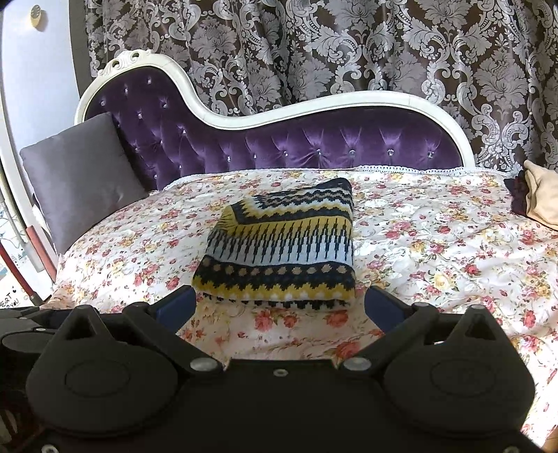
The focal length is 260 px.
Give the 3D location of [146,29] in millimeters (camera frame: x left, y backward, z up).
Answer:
(487, -631, 722)

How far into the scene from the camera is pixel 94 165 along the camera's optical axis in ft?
1.958

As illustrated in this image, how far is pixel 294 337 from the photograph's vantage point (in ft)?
0.848

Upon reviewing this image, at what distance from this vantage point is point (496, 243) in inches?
11.05

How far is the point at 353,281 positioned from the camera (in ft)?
0.878

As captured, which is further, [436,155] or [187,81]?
[187,81]

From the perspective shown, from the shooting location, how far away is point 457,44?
15.13 inches

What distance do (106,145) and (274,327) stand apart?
73.8 cm

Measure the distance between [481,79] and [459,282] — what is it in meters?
0.488

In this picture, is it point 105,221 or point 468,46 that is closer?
point 468,46

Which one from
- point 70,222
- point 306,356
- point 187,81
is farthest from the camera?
point 187,81

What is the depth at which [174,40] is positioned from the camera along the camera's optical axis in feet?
2.151

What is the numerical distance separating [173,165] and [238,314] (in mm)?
664

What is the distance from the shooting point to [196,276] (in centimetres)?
28.8

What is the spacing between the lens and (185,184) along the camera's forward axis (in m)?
0.742

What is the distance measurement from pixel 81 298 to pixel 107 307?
0.114 metres

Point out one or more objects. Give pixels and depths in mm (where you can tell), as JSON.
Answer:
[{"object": "grey cushion", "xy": [77, 178], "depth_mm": 551}, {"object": "beige cloth", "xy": [541, 195]}, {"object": "purple tufted headboard", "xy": [314, 146], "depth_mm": 618}]

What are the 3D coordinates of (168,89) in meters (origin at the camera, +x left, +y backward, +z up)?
(0.376, -0.708, 0.464)
